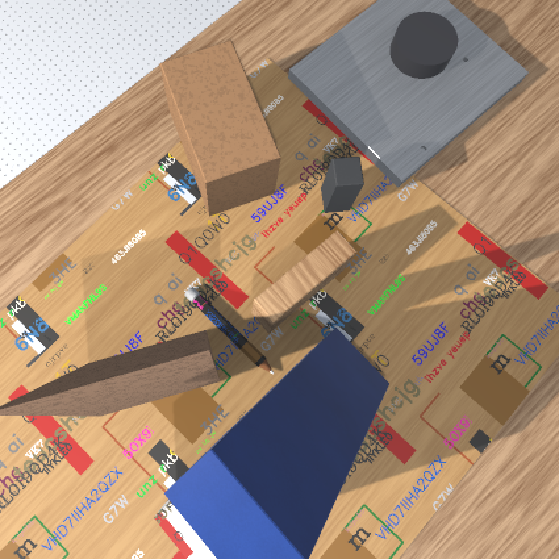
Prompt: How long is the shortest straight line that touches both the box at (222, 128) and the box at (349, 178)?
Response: Around 0.036 m.

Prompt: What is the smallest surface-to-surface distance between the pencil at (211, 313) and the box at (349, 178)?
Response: Around 0.111 m.

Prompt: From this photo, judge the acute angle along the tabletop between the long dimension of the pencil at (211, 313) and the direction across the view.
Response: Around 43 degrees.

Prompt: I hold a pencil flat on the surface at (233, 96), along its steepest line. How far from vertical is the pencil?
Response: Around 90 degrees.

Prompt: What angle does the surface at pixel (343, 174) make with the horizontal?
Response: Around 0 degrees.

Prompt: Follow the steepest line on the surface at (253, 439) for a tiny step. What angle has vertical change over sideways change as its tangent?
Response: Around 60 degrees.

